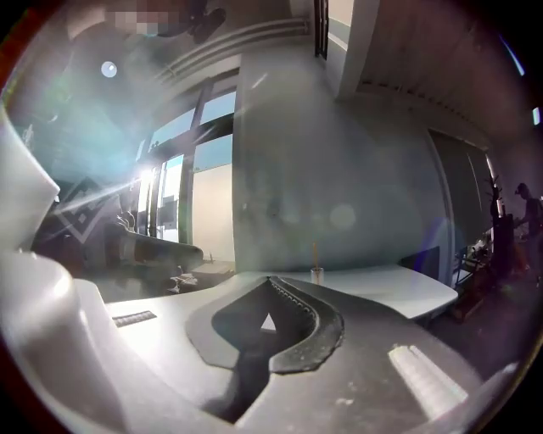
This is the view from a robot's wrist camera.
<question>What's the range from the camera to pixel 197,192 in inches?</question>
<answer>62.2 inches</answer>
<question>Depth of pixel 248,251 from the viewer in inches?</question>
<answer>41.2 inches</answer>
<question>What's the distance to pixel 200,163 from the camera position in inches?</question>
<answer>64.1 inches</answer>
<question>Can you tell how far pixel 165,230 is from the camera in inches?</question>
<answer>63.6 inches</answer>
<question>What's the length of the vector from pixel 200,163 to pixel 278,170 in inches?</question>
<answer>50.5 inches</answer>
